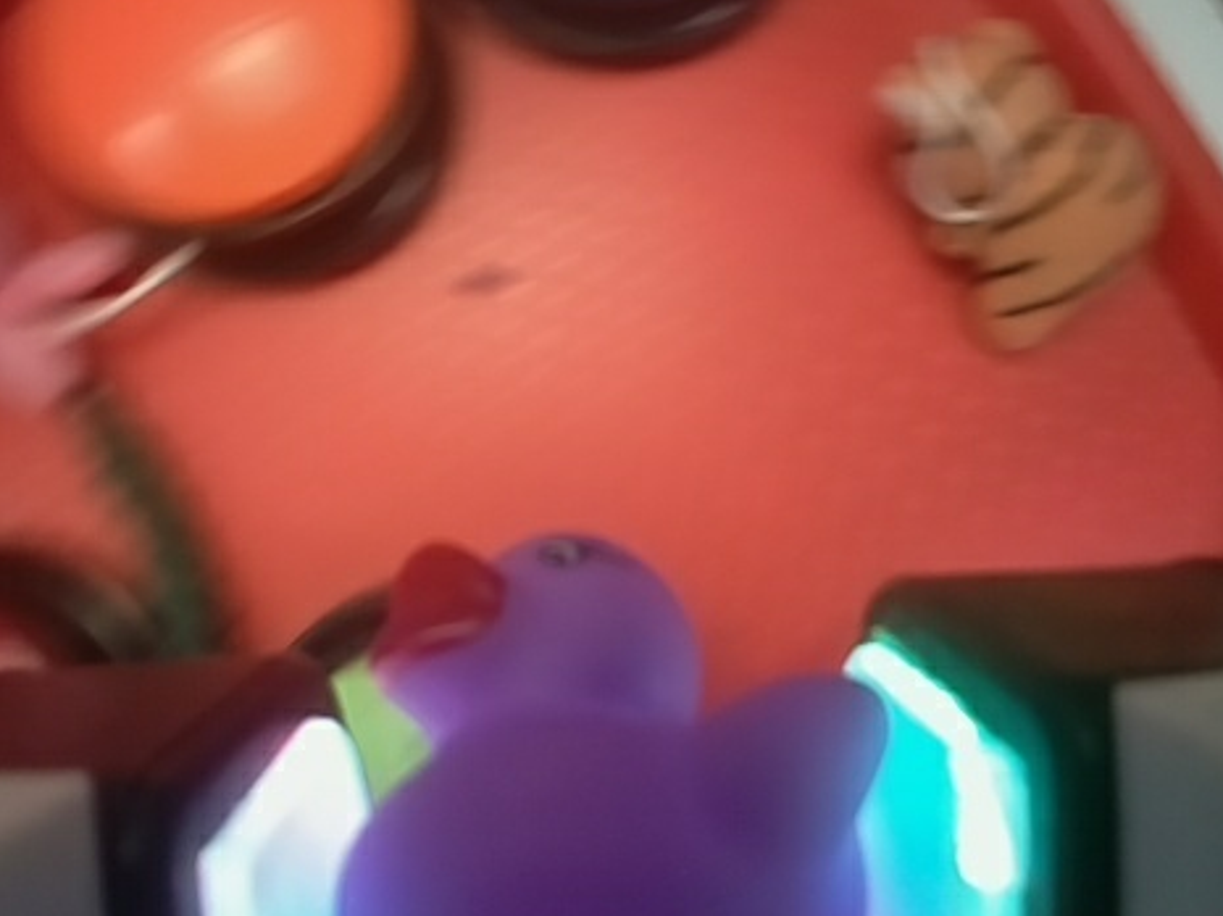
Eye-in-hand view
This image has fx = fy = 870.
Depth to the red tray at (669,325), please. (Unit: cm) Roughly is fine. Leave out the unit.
19
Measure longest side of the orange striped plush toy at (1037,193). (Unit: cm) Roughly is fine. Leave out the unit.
6
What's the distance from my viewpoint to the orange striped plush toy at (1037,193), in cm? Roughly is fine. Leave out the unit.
16
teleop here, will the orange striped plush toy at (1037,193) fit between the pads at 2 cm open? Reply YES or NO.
NO
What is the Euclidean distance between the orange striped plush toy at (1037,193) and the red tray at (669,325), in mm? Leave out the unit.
76
